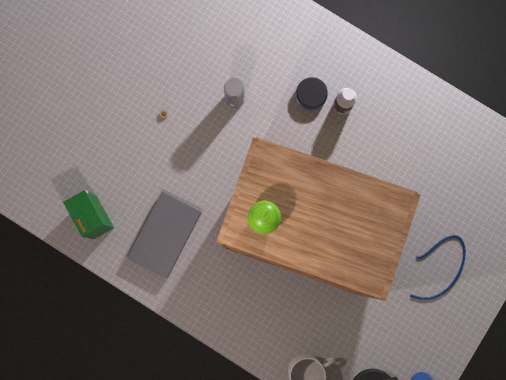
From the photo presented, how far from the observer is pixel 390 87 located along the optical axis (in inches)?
86.51

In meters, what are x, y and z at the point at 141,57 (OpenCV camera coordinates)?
(-0.305, -0.361, 2.206)

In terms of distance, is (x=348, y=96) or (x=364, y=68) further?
(x=364, y=68)

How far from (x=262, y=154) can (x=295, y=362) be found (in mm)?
587

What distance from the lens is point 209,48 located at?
220.8 cm

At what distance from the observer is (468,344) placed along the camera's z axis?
2.126m

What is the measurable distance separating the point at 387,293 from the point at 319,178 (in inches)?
11.10

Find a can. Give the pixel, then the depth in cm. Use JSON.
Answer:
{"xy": [234, 93], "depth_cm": 205.9}

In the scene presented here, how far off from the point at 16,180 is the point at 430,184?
1111mm

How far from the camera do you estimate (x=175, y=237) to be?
83.77 inches

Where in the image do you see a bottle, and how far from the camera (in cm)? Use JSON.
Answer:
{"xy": [345, 100], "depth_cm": 207.4}

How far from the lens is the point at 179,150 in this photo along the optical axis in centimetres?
217.9

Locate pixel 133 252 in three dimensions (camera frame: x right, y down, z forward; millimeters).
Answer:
(-315, 165, 2123)

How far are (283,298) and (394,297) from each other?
0.961 ft

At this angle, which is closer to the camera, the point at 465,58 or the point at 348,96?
the point at 348,96

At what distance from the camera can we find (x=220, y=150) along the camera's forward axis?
217.9 centimetres

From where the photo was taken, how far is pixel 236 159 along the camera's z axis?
217.7 centimetres

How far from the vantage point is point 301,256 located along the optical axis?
172.0cm

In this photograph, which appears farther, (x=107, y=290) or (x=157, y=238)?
(x=107, y=290)
